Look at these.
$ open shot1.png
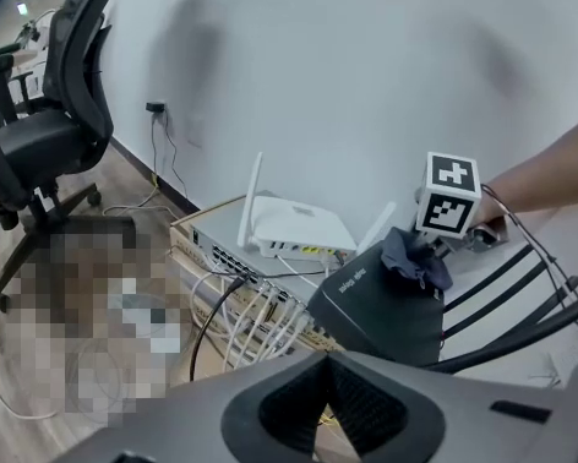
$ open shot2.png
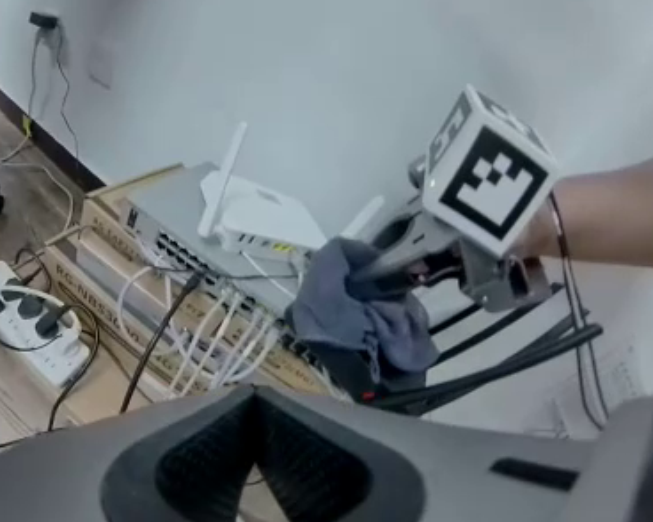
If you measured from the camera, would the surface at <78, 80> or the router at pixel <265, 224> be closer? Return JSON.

{"value": "router at pixel <265, 224>"}

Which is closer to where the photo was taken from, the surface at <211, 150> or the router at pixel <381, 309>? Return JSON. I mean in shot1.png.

{"value": "router at pixel <381, 309>"}

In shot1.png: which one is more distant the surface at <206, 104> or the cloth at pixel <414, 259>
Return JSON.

{"value": "surface at <206, 104>"}

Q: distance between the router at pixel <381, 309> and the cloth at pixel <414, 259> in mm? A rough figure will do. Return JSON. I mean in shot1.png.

{"value_mm": 138}

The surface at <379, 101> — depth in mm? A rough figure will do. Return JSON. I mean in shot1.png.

{"value_mm": 300}

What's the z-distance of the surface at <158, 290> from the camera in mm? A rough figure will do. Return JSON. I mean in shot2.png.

{"value_mm": 296}

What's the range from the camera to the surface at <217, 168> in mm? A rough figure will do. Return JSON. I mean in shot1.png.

{"value_mm": 606}

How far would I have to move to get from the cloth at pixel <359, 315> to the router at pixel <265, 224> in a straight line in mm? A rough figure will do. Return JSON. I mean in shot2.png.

{"value_mm": 155}

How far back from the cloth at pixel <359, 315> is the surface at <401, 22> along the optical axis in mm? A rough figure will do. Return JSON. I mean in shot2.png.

{"value_mm": 91}

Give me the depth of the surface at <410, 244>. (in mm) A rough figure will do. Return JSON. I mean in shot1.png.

{"value_mm": 273}

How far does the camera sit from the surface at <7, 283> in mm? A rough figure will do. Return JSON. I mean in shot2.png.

{"value_mm": 223}

